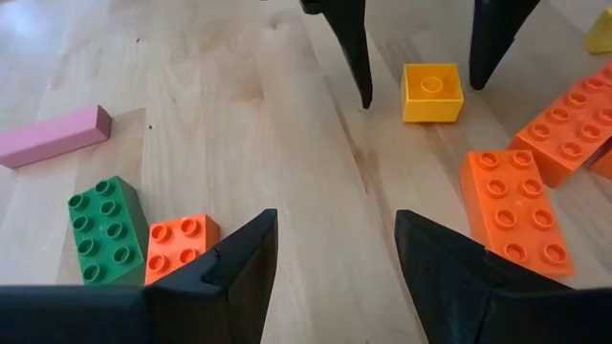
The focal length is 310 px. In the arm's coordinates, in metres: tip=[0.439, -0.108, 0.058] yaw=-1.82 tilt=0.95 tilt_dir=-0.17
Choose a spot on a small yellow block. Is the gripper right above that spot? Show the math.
Small yellow block: at (432, 94)
Spot straight below the gripper: (341, 276)
Gap right in the image ≈ 0.061 m
Gap up in the image ≈ 0.098 m
Image right, in the arm's axes = (cos(yaw), sin(yaw)) = (cos(-1.82), sin(-1.82)) = (-0.247, -0.969)
Image up, in the arm's axes = (-sin(yaw), cos(yaw)) = (0.969, -0.247)
Move = gap right * image right + gap up * image up = 0.061 * (-0.247, -0.969) + 0.098 * (0.969, -0.247) = (0.080, -0.083) m
Target = tip + move = (0.439, -0.108) + (0.080, -0.083) = (0.519, -0.191) m
Length of the move = sqrt(0.080^2 + (-0.083)^2) = 0.115 m
Lined up (within 0.02 m)? 0.115 >= 0.02, so no
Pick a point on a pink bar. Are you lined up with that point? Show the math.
Pink bar: at (55, 137)
Spot straight below the gripper: (341, 276)
Gap right in the image ≈ -0.196 m
Gap up in the image ≈ 0.099 m
Image right, in the arm's axes = (cos(yaw), sin(yaw)) = (cos(-1.82), sin(-1.82)) = (-0.247, -0.969)
Image up, in the arm's axes = (-sin(yaw), cos(yaw)) = (0.969, -0.247)
Move = gap right * image right + gap up * image up = -0.196 * (-0.247, -0.969) + 0.099 * (0.969, -0.247) = (0.144, 0.165) m
Target = tip + move = (0.439, -0.108) + (0.144, 0.165) = (0.583, 0.057) m
Length of the move = sqrt(0.144^2 + 0.165^2) = 0.219 m
Lined up (within 0.02 m)? 0.219 >= 0.02, so no
